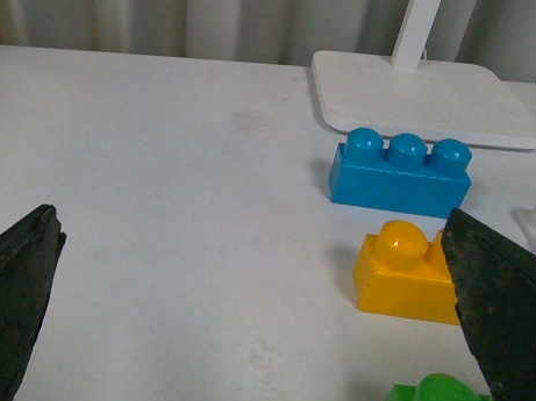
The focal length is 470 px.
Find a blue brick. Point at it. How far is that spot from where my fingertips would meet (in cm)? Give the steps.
Where the fingertips would meet: at (250, 221), depth ≈ 10.2 cm
Blue brick: at (398, 177), depth ≈ 34.4 cm
Ahead = object depth - fingertip depth = 34.4 - 10.2 = 24.2 cm
Right of the fingertips ≈ 13.5 cm
Down from the fingertips ≈ 1.2 cm
Total distance = √(ahead² + right² + down²) = √(24.2² + 13.5² + 1.2²) = 27.7 cm
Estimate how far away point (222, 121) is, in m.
0.464
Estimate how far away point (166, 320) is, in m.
0.274
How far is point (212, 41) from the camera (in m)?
0.615
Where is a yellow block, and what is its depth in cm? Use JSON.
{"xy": [401, 272], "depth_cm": 26.4}
